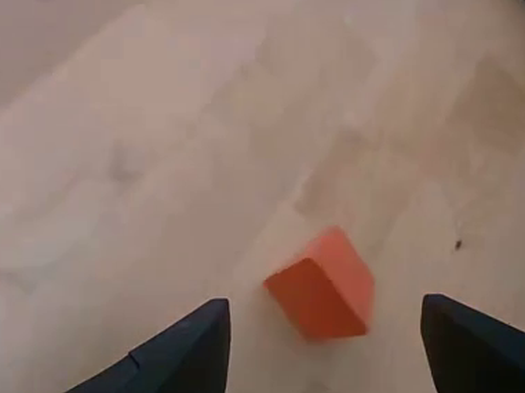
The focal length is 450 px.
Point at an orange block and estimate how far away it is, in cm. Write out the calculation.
Position in the image: (321, 288)
Opposite edges: (300, 254), (361, 334)
Span in pixels = √((361 - 300)² + (334 - 254)²) = 101 px
True span ≈ 3.2 cm
Depth = focal length × true span / span in pixels = 450 × 3.2 / 101 = 14.3 cm
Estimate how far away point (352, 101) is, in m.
0.206
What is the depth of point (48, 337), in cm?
13.5
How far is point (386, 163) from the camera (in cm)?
20.5
